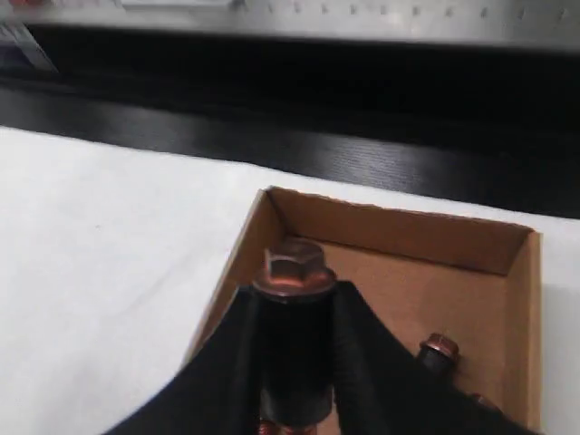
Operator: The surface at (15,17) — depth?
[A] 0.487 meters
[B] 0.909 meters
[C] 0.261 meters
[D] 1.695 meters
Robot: A
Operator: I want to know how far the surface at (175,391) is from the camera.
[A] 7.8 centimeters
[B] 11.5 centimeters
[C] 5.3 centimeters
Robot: A
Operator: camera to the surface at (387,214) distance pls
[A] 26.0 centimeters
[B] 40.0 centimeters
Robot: A
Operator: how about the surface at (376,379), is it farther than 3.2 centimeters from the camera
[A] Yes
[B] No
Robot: A
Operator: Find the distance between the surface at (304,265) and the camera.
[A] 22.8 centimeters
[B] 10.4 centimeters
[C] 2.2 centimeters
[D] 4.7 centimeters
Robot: B
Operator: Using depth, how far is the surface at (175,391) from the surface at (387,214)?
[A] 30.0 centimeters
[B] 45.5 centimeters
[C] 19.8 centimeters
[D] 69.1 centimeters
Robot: C
